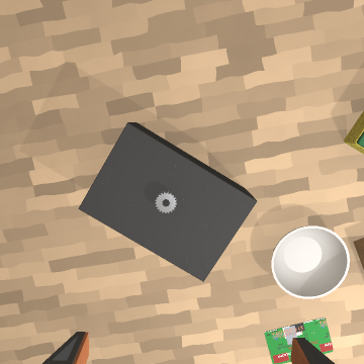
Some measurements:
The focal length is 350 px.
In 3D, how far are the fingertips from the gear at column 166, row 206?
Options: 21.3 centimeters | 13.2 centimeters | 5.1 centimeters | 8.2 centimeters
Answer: 21.3 centimeters
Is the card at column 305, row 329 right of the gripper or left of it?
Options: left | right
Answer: right
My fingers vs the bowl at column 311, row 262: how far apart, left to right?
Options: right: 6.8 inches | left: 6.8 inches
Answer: right: 6.8 inches
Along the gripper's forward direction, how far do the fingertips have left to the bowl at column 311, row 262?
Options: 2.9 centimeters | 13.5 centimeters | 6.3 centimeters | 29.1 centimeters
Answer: 29.1 centimeters
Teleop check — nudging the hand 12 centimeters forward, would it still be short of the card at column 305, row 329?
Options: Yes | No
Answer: Yes
